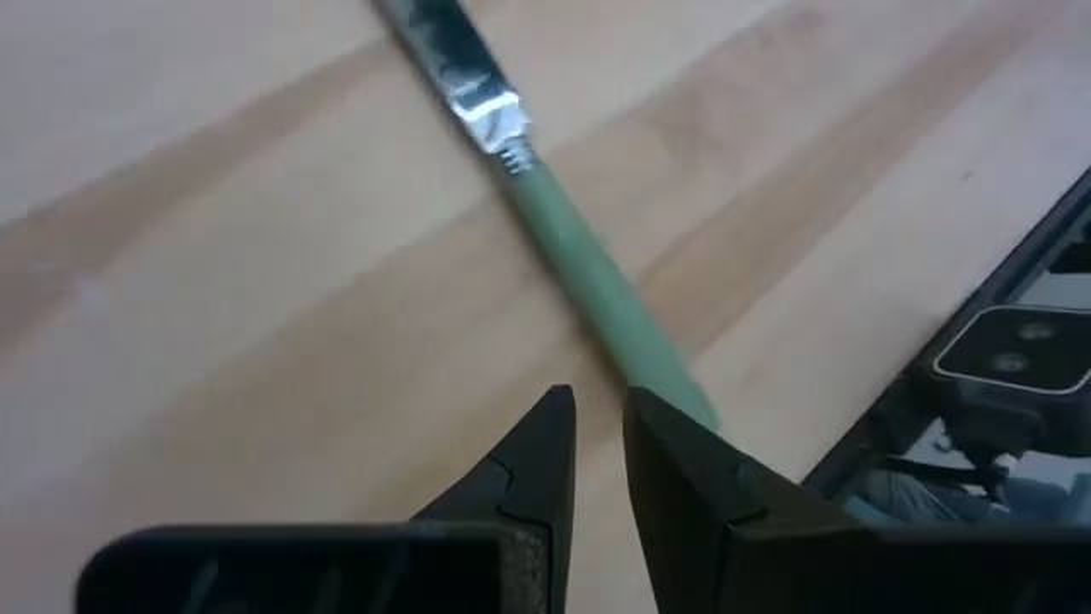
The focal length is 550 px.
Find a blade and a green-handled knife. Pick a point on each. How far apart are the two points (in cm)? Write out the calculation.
Blade: at (495, 125), depth ≈ 14.7 cm
Green-handled knife: at (440, 36), depth ≈ 14.2 cm
Difference in the image plane ≈ 2.5 cm
Depth difference = 14.7 - 14.2 = 0.5 cm
Total distance = sqrt(difference in the image plane^2 + depth difference^2) = sqrt(2.5^2 + 0.5^2) = 2.5 cm
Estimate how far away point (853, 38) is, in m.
0.207
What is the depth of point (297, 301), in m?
0.132
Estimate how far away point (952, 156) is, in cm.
23.2
